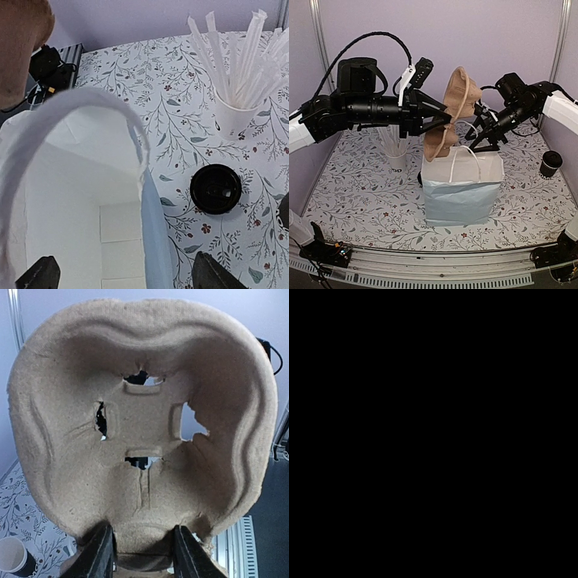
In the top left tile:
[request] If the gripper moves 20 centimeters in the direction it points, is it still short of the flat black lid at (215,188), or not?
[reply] Yes.
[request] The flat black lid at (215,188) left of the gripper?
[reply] No.
